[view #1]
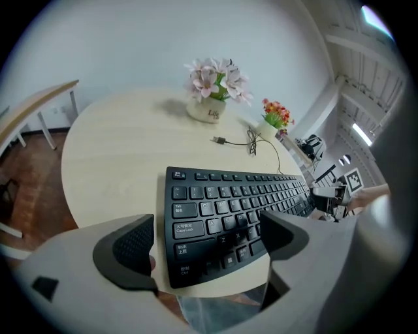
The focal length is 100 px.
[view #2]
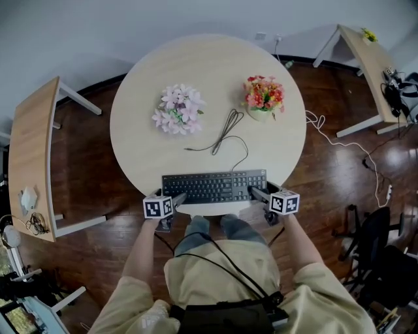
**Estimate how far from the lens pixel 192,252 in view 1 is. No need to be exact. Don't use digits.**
seven centimetres

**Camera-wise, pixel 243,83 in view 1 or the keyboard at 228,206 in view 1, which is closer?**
the keyboard at 228,206 in view 1

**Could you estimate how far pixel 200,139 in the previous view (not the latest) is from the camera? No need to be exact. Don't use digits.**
twenty-two centimetres

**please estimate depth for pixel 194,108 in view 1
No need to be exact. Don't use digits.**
twenty-seven centimetres

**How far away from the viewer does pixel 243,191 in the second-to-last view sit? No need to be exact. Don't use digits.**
twelve centimetres

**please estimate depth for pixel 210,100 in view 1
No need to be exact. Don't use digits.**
twenty-five centimetres

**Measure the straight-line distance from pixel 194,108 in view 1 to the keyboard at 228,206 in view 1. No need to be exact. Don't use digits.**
twenty-eight centimetres

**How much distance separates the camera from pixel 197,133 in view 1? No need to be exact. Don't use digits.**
twenty-three centimetres

